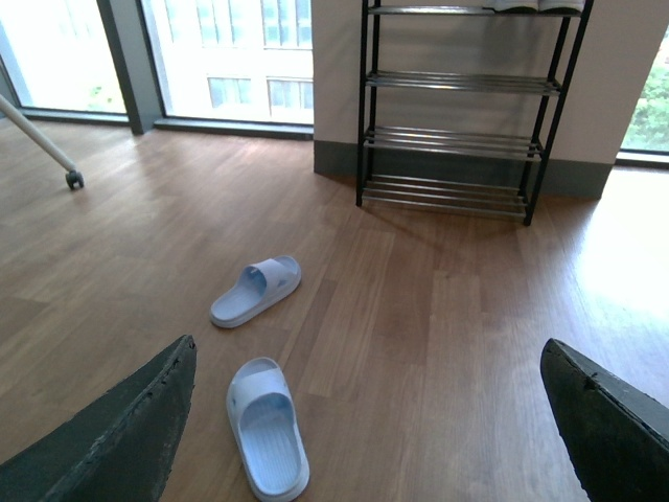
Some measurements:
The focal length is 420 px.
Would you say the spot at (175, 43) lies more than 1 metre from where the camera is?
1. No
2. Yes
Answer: 2
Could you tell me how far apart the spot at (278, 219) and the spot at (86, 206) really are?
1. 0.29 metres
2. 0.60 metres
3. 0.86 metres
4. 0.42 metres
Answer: 2
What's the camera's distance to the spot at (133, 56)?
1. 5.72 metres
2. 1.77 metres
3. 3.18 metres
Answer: 2
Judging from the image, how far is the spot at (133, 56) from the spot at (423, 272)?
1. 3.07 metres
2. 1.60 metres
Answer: 2
